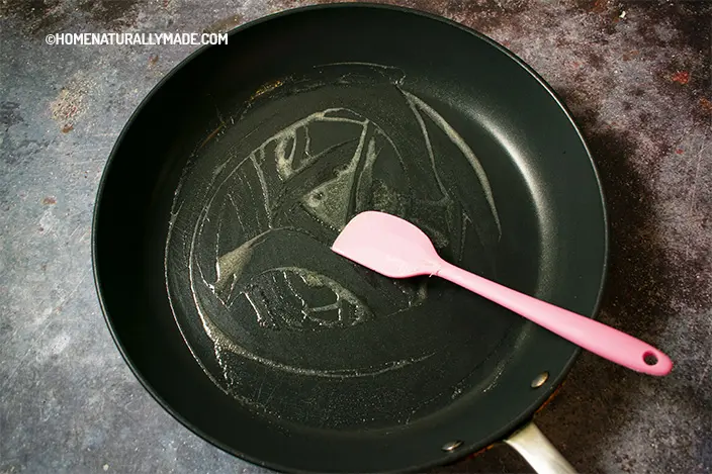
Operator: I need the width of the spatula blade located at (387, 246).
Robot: 36 mm wide.
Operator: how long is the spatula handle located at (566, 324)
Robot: 135 mm end to end.
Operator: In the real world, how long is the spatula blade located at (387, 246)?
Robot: That's around 64 mm.
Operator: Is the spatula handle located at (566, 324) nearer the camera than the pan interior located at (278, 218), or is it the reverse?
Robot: Closer: the spatula handle
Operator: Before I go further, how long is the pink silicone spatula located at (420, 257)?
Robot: About 212 mm, I think.
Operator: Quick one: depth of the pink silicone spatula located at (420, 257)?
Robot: Approximately 535 mm.
